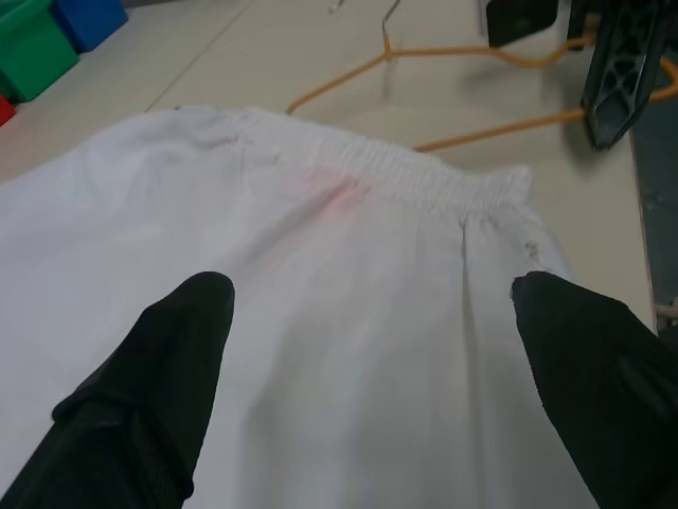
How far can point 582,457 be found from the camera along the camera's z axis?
0.07 m

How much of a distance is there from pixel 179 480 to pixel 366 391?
10.2 centimetres

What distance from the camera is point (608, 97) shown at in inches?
7.62

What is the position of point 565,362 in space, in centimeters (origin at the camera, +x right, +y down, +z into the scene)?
(4.2, 1.9, 7.6)

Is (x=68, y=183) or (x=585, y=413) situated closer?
(x=585, y=413)

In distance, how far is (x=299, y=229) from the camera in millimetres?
225

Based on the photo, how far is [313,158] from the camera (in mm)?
253

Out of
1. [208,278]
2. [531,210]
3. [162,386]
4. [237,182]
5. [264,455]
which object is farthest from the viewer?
[237,182]

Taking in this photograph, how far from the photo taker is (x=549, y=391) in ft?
0.27

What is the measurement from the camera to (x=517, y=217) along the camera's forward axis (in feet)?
0.64

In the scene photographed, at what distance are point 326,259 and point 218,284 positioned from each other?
0.11 m

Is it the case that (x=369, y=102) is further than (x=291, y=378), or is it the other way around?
(x=369, y=102)

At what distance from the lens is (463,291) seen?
0.596ft

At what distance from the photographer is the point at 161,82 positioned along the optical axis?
0.43 meters

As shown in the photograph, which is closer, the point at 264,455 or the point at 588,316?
the point at 588,316

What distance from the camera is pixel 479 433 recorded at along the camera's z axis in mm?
145

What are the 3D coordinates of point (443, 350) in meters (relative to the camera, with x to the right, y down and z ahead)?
(0.042, 0.037, 0.166)

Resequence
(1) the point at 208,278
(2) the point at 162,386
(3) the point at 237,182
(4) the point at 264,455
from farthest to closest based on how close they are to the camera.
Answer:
(3) the point at 237,182 > (4) the point at 264,455 > (1) the point at 208,278 > (2) the point at 162,386

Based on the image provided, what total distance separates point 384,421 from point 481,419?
0.04 m

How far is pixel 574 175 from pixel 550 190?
0.02 meters

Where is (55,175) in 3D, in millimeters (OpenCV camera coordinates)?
(-202, -59, 294)

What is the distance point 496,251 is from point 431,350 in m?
0.06

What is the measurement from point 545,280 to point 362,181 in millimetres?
154
